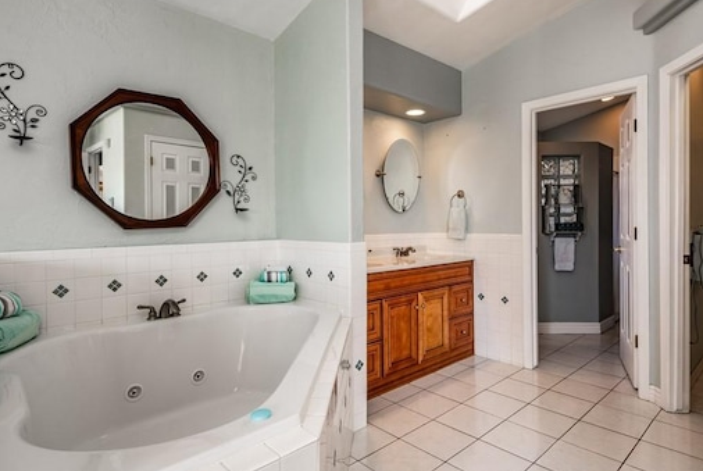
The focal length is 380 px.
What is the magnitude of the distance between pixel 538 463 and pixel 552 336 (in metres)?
2.30

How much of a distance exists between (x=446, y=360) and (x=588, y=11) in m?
2.73

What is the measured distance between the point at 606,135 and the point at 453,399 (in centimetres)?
342

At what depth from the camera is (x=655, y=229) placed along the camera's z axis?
2209 millimetres

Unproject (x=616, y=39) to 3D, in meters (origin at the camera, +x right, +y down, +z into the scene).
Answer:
(1.76, -1.30, 2.38)

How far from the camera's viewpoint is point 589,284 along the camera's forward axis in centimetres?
369

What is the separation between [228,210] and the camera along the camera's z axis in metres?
2.43

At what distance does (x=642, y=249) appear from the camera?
2263mm

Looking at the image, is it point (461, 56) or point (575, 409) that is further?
point (461, 56)

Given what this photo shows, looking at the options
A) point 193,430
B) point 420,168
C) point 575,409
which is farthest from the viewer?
point 420,168

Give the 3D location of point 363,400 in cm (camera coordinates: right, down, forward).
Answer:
(7, 92, 210)

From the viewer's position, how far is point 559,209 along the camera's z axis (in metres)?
3.74

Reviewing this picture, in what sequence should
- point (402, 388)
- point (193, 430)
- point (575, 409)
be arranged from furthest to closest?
1. point (402, 388)
2. point (575, 409)
3. point (193, 430)

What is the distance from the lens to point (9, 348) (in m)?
1.55

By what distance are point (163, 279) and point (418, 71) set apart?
2321 mm

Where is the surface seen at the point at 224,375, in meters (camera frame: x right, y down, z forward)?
(-0.67, 0.75, 2.07)

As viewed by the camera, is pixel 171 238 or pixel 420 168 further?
pixel 420 168

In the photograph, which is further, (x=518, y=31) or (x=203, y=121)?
(x=518, y=31)

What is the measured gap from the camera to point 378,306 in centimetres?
246

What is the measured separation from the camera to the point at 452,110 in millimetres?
3192

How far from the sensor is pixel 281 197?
100 inches

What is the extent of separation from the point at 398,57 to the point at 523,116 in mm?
1064

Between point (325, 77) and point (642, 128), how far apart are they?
1.98m
